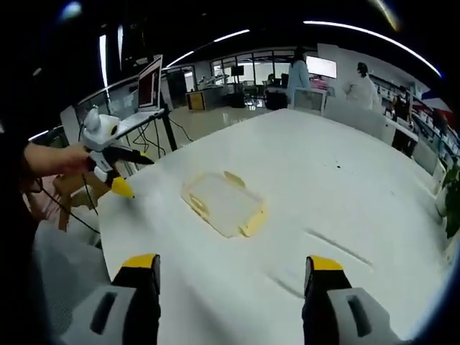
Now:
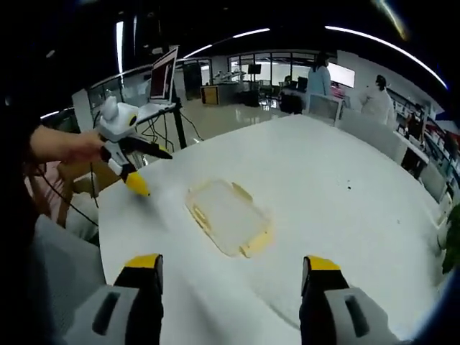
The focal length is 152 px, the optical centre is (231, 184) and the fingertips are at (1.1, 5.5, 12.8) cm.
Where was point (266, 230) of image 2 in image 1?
[262, 210]
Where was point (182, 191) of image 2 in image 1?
[177, 186]
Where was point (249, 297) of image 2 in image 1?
[252, 274]
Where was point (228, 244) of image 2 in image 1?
[227, 226]
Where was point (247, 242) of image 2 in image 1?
[245, 223]
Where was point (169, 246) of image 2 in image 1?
[169, 236]
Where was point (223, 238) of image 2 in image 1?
[221, 222]
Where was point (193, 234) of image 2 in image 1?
[191, 222]
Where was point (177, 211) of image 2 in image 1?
[174, 204]
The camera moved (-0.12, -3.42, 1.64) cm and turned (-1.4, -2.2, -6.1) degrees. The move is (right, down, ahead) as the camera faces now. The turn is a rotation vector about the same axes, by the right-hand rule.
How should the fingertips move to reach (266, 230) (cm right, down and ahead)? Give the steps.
In image 1: (262, 210)
Lens distortion: too large to triangulate
Depth ≈ 25.4 cm
Right of the camera ≈ 6.2 cm
Down from the camera ≈ 8.2 cm
From the fingertips = (right, down, depth) - fingertips = (6.2, 8.2, 25.4) - (1.1, 5.5, 12.8) = (5.1, 2.7, 12.6) cm
Is that point where the fingertips would close? no
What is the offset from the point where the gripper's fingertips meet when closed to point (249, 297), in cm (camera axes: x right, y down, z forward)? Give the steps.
In image 1: (252, 274)
Lens distortion: too large to triangulate
Depth ≈ 17.1 cm
Right of the camera ≈ 2.5 cm
Down from the camera ≈ 16.3 cm
From the fingertips = (right, down, depth) - fingertips = (2.5, 16.3, 17.1) - (1.1, 5.5, 12.8) = (1.4, 10.8, 4.3) cm
Is that point where the fingertips would close? no
